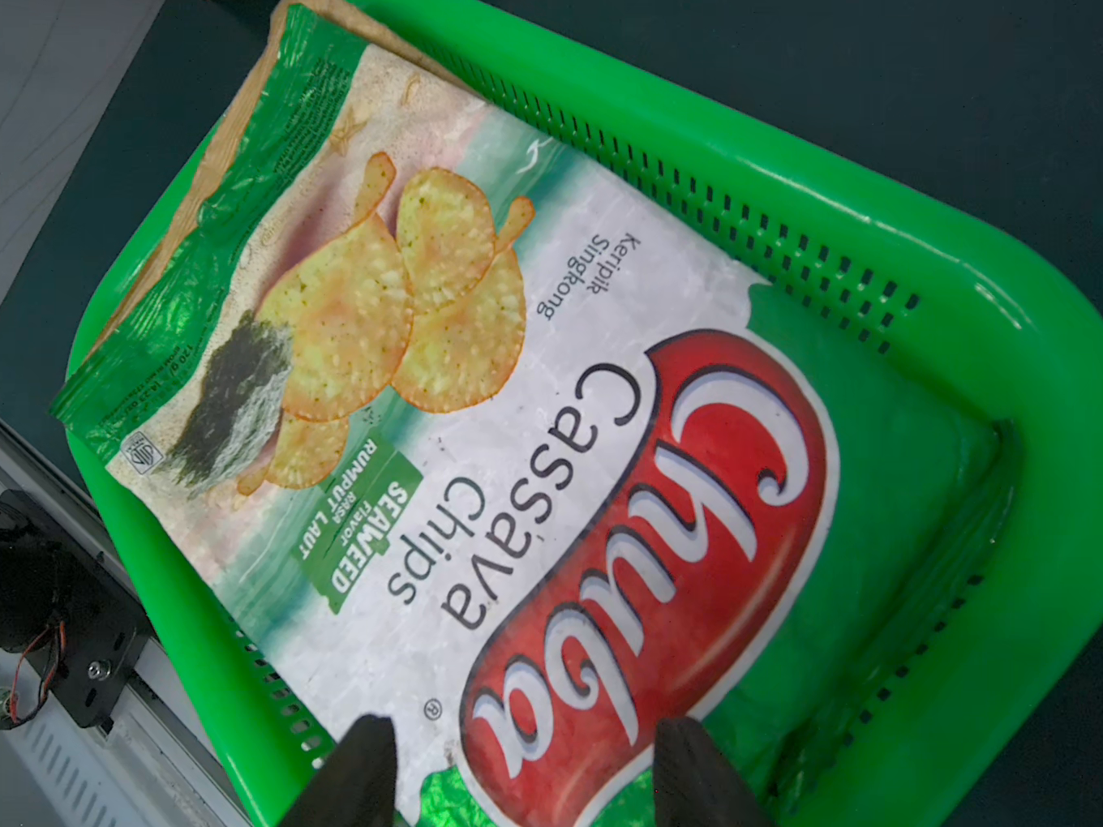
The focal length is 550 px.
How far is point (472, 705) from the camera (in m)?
0.160
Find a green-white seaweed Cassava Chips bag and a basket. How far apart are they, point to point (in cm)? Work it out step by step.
Green-white seaweed Cassava Chips bag: at (557, 499), depth ≈ 16.2 cm
Basket: at (909, 276), depth ≈ 16.5 cm
Difference across the image ≈ 12.3 cm
Depth difference = 16.5 − 16.2 = 0.3 cm
Straight-line distance = √(difference across the image² + depth difference²) = √(12.3² + 0.3²) = 12.3 cm
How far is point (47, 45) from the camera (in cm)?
50.5
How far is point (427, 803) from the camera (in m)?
0.160
